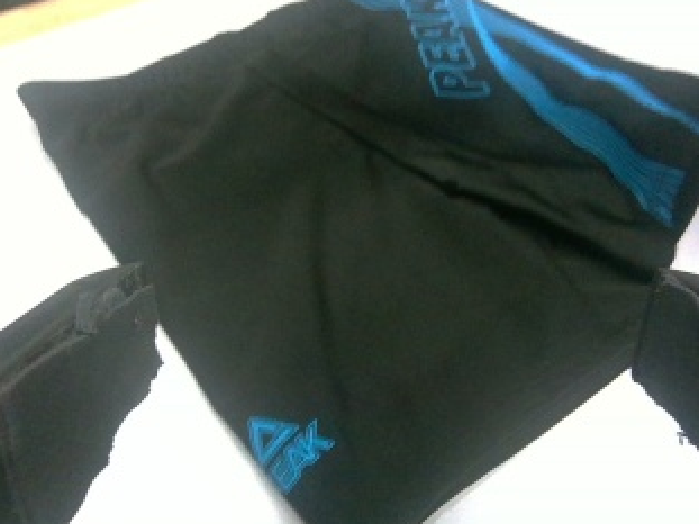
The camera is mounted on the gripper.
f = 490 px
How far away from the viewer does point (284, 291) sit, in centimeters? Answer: 23.1 centimeters
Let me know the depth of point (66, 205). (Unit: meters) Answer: 0.261 meters
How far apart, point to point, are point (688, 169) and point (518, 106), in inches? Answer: 4.4 inches
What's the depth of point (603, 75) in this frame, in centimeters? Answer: 35.5 centimeters
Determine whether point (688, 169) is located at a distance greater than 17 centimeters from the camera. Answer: yep
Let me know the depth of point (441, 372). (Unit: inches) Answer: 8.2 inches
